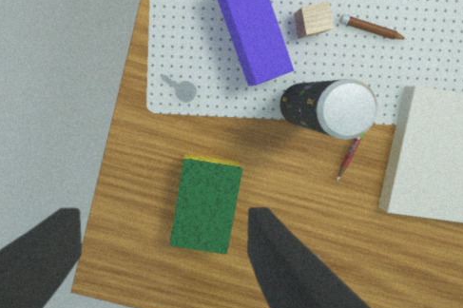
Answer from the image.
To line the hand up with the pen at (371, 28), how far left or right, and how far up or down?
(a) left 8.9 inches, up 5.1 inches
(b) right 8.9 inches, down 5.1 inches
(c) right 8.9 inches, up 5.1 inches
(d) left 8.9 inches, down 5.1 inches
c
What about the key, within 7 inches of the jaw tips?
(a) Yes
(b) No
b
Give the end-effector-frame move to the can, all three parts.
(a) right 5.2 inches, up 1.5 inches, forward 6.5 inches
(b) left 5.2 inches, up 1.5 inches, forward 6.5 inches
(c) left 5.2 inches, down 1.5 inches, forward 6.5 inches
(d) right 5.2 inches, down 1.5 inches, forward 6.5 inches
a
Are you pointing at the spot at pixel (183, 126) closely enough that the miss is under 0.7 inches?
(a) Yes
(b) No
a
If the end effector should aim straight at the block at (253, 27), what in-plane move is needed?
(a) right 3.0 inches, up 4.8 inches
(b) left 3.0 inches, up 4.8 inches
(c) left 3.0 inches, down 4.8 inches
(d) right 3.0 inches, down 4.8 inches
a
